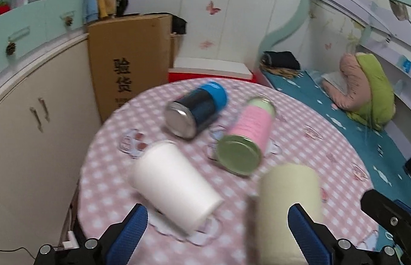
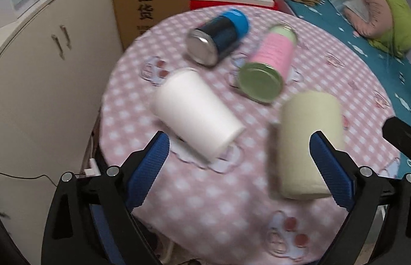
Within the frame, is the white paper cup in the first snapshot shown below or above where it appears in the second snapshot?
Below.
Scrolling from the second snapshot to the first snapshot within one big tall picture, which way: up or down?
Up.
